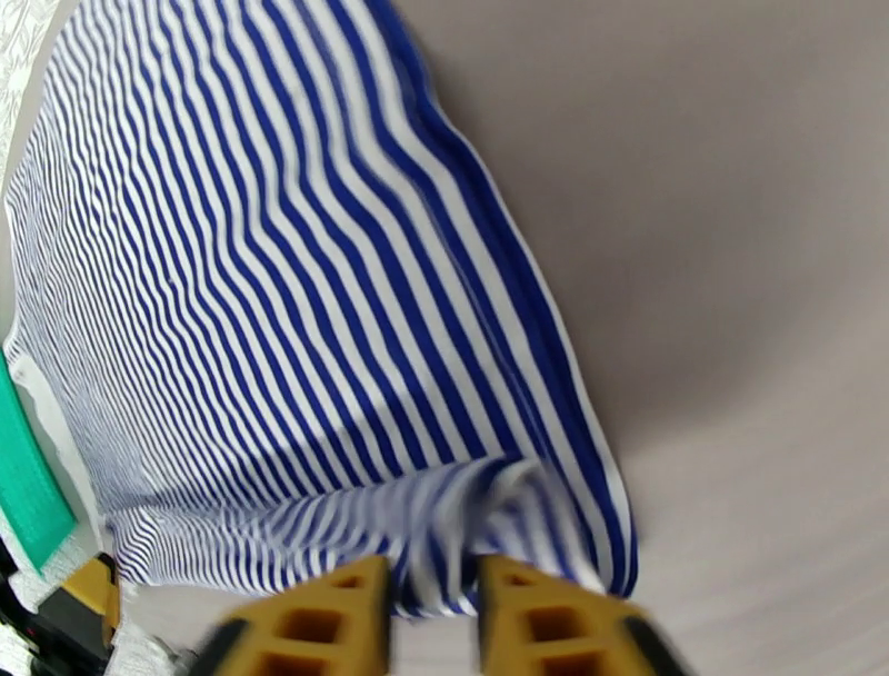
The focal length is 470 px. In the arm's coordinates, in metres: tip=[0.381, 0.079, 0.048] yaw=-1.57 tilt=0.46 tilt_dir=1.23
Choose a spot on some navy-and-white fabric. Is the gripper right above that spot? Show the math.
Navy-and-white fabric: at (288, 322)
Going straight down, the gripper lands at: (463, 560)
Error right in the image ~ -0.067 m
Error up in the image ~ 0.039 m
Image right, in the arm's axes = (cos(yaw), sin(yaw)) = (cos(-1.57), sin(-1.57)) = (0.001, -1.000)
Image up, in the arm's axes = (-sin(yaw), cos(yaw)) = (1.000, 0.001)
Move = error right * image right + error up * image up = -0.067 * (0.001, -1.000) + 0.039 * (1.000, 0.001) = (0.039, 0.067) m
Target = tip + move = (0.381, 0.079) + (0.039, 0.067) = (0.420, 0.146) m
Distance to move = sqrt(0.039**2 + 0.067**2) = 0.078 m
Lined up (within 0.02 m)? 0.078 >= 0.02, so no
